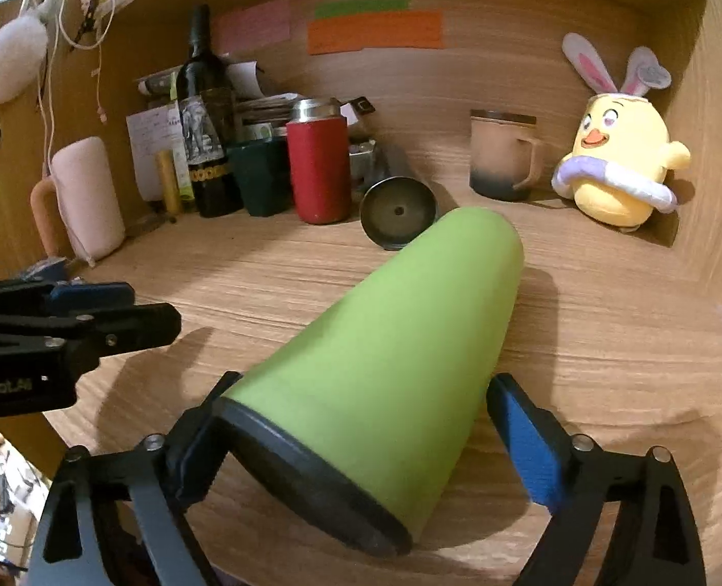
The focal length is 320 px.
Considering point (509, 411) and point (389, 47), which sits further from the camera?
point (389, 47)

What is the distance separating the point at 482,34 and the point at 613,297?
1.298ft

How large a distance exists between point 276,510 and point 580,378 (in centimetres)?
15.6

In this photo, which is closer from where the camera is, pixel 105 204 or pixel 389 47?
pixel 105 204

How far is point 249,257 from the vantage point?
0.269m

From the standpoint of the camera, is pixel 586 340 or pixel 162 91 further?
pixel 162 91

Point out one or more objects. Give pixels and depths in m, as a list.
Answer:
- wooden desk (603,321): 0.166 m
- tall green cup (388,357): 0.078 m

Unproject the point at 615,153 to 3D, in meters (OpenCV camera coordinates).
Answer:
(0.278, -0.154, 0.237)

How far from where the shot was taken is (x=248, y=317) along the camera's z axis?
0.641 ft

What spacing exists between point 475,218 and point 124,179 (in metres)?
0.513

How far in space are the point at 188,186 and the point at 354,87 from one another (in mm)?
289

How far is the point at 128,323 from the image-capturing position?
0.100m

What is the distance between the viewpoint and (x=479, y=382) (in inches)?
3.63

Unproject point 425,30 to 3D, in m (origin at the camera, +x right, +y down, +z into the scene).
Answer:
(0.091, -0.381, 0.334)

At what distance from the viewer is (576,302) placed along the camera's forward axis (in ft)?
0.612

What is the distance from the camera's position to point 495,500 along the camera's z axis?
0.299ft

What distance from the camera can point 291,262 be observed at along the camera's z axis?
0.841 ft

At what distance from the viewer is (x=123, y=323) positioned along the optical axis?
0.320 ft
